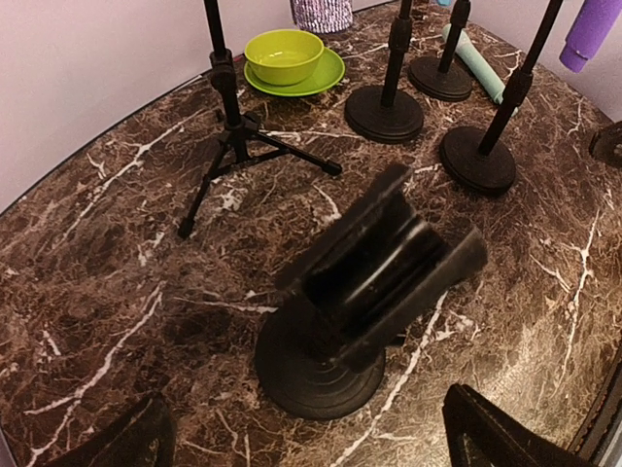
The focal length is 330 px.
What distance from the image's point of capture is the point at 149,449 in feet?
0.247

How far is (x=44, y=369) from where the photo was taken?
268mm

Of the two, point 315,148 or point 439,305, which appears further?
point 315,148

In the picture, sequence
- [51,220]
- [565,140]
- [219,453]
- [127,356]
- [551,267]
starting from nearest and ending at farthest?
[219,453]
[127,356]
[551,267]
[51,220]
[565,140]

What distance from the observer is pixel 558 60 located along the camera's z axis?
544 mm

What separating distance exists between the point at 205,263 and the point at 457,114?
15.73 inches

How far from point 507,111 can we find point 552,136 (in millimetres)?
220

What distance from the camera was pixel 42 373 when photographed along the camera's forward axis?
266mm

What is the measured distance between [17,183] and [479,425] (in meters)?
0.598

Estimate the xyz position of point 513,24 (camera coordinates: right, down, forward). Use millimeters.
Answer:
(507, -504, 581)

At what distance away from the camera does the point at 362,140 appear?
0.405 m

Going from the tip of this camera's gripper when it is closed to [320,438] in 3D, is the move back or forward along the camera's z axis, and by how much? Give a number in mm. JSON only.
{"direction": "forward", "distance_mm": 157}

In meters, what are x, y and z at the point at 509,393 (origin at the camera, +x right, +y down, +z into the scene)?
(0.201, 0.154, 0.256)

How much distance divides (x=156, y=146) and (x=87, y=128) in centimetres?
14.7

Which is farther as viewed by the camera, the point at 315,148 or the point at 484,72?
the point at 484,72

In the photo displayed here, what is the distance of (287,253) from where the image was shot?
333 mm

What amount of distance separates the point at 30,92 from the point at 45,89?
0.022m

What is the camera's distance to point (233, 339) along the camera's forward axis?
29.3cm

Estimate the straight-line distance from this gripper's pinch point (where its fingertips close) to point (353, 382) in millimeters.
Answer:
184

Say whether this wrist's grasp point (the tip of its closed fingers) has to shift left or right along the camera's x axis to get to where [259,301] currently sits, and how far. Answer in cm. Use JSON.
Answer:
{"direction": "left", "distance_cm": 4.4}

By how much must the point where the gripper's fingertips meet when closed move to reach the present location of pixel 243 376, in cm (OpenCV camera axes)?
(-5.6, 7.1, 18.4)

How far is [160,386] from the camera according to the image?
10.60 inches

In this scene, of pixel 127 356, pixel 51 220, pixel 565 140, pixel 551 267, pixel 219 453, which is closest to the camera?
pixel 219 453

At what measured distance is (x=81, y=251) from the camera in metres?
0.336

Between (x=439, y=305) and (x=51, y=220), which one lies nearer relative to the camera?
(x=439, y=305)

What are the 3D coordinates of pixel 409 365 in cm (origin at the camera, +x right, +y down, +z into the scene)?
(9.7, 11.8, 27.7)

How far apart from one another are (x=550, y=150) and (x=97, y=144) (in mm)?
687
